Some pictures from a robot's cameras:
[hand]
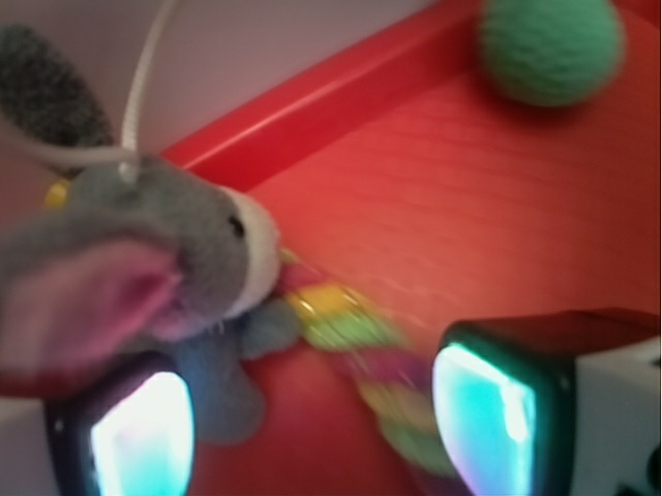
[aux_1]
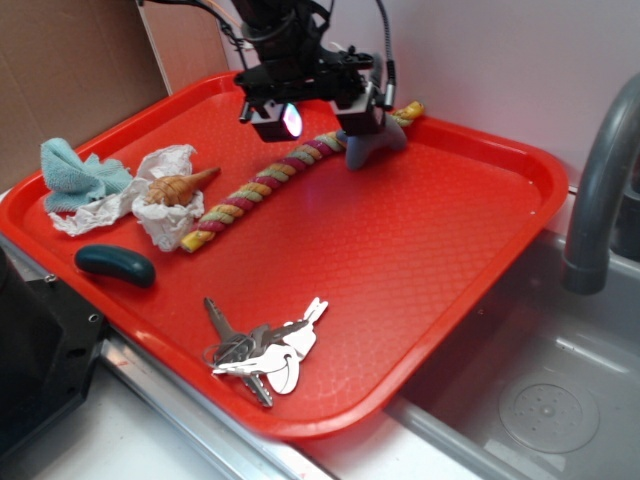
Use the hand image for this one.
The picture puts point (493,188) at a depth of 3.9 inches.
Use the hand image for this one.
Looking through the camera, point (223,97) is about 3.9 inches away.
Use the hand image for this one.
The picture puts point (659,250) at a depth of 3.4 inches.
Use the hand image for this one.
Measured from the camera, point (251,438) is 3.5 inches away.
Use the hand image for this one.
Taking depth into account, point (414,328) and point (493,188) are 1.9 inches apart.
